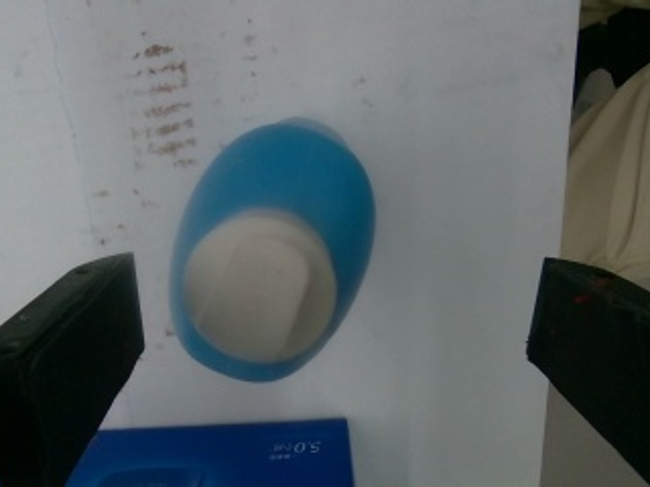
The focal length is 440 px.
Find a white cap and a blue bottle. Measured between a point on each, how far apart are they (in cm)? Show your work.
White cap: at (261, 279), depth: about 8.6 cm
Blue bottle: at (277, 224), depth: about 9.2 cm
Difference in the image plane: about 1.1 cm
Depth difference = 9.2 - 8.6 = 0.6 cm
Straight-line distance = sqrt(difference in the image plane^2 + depth difference^2) = sqrt(1.1^2 + 0.6^2) = 1.3 cm
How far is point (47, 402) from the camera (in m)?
0.06
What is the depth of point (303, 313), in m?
0.09
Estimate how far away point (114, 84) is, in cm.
26.4
